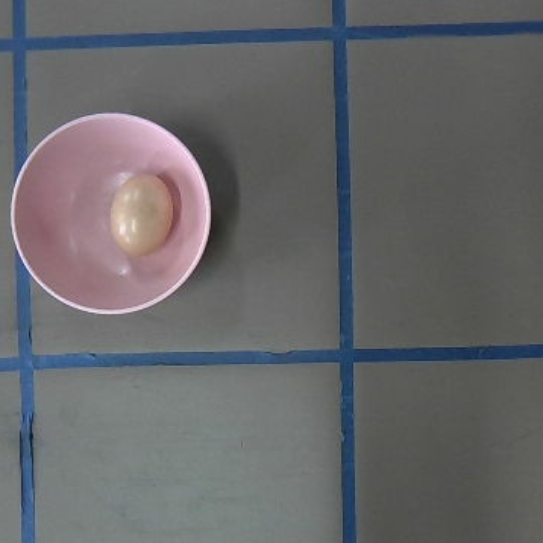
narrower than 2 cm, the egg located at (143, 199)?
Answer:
No
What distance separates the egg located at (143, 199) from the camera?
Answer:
Looks like 489 mm.
